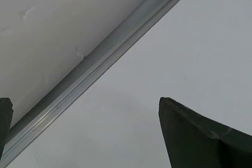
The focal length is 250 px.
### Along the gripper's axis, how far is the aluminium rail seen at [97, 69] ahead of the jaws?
About 0.175 m, forward only.

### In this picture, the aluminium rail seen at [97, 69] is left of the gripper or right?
Right, I think.

